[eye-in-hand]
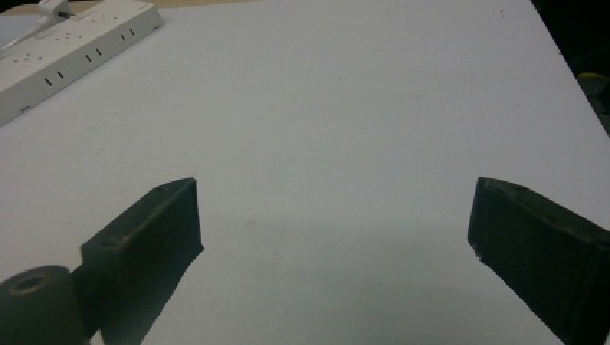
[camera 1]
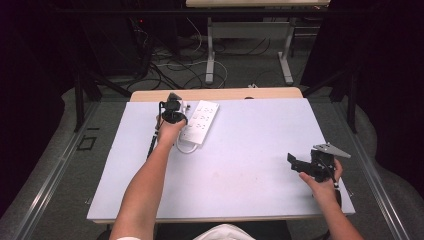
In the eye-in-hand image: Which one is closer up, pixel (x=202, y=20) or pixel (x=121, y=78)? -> Pixel (x=121, y=78).
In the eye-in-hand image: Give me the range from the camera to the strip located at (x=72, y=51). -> 29.8 cm.
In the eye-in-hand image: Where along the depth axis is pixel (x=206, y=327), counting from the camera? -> 14.1 cm.
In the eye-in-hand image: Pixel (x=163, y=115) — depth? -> 25.1 cm.
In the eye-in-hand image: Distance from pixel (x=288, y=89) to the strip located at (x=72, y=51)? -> 22.2 cm.
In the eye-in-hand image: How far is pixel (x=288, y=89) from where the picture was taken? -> 25.0 cm.
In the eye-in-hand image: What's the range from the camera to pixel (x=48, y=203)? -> 20.5 cm.
